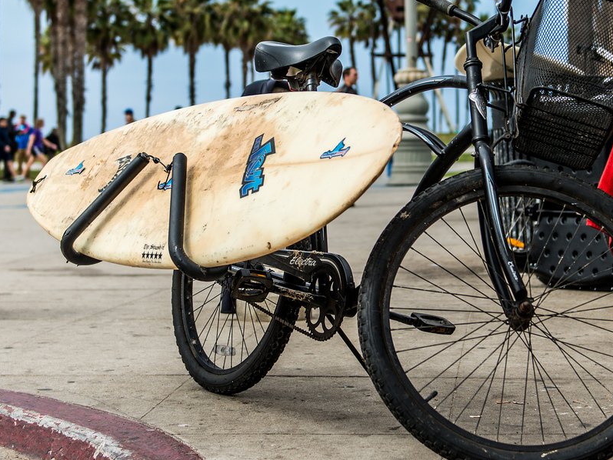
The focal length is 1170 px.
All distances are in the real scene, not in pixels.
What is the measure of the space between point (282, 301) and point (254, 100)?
2.30ft

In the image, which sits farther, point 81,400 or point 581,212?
point 81,400

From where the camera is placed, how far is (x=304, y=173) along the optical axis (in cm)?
353

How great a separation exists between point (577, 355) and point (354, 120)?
77.3 inches

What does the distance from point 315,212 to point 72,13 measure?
167 ft

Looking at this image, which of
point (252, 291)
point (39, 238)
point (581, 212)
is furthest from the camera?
point (39, 238)

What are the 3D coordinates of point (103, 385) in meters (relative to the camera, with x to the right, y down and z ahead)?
(-0.80, 0.62, 4.80)

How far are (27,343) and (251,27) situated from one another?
74.8 metres

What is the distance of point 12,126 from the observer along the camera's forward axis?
3279cm

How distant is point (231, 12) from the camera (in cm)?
7823

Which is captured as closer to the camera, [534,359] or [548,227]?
[534,359]

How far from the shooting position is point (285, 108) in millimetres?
3866

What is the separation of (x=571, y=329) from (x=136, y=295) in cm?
327

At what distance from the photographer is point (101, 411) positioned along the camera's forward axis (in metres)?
4.26

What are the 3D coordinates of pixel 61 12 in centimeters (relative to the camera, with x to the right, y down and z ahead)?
(-977, -873, 4785)

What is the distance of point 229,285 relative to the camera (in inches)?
163

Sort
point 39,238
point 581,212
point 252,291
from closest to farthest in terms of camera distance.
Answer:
point 581,212, point 252,291, point 39,238

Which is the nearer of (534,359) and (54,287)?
(534,359)

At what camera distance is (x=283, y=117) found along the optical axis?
12.5ft

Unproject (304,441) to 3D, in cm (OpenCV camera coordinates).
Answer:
(0, 68, 384)

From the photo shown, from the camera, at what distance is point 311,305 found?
12.5ft

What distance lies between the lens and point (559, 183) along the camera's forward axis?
3361 mm

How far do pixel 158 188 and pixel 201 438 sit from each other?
0.85 meters
